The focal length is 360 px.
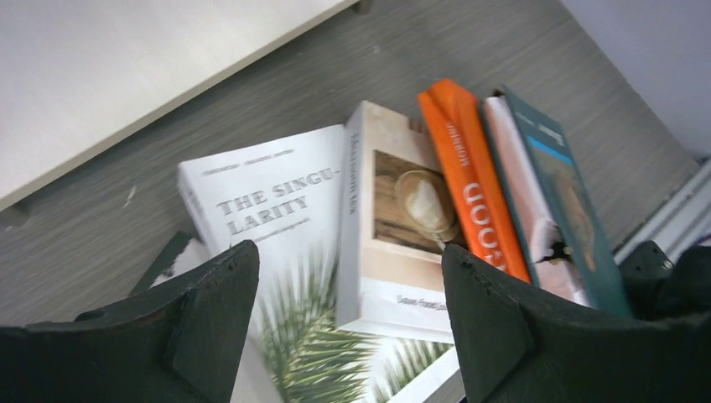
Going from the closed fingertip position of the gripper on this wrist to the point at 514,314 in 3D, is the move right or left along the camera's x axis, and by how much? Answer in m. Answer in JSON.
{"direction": "right", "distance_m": 0.038}

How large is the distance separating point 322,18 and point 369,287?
30.7cm

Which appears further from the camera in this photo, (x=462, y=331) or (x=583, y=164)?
(x=583, y=164)

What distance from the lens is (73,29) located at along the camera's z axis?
1.105ft

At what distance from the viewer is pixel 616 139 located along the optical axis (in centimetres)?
51.8

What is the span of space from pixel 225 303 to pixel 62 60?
13.98 inches

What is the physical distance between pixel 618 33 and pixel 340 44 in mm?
433

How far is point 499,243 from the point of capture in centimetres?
30.8

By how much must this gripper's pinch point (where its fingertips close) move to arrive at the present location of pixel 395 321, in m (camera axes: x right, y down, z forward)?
(0.033, 0.071, 0.123)

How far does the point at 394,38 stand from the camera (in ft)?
1.598

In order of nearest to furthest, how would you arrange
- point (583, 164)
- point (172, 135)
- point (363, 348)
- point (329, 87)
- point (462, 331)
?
point (462, 331) → point (363, 348) → point (172, 135) → point (329, 87) → point (583, 164)

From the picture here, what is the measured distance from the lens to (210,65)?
0.356 metres

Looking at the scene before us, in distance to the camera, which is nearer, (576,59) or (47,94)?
(47,94)

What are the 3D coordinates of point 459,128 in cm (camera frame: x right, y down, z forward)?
(9.4, -6.7, 32.6)

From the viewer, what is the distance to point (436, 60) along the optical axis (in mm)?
491

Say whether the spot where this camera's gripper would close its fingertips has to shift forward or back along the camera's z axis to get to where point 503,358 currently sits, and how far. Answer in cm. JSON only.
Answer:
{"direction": "back", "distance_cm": 6.2}

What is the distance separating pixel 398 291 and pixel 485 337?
0.627 feet

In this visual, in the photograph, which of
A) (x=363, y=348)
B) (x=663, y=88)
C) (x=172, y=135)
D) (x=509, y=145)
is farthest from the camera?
(x=663, y=88)

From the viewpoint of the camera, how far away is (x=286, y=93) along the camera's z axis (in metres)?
0.435

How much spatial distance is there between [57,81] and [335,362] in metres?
0.347

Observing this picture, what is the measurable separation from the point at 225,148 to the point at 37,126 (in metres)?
0.161

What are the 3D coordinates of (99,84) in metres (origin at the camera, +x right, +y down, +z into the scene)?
(-0.235, -0.110, 0.329)

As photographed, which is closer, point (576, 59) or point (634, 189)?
point (634, 189)

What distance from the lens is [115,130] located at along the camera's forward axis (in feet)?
1.056

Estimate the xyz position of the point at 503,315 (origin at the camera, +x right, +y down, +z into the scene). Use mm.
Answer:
(36, 27, 86)

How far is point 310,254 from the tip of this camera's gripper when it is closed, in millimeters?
177

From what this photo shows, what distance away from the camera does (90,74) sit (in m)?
0.330
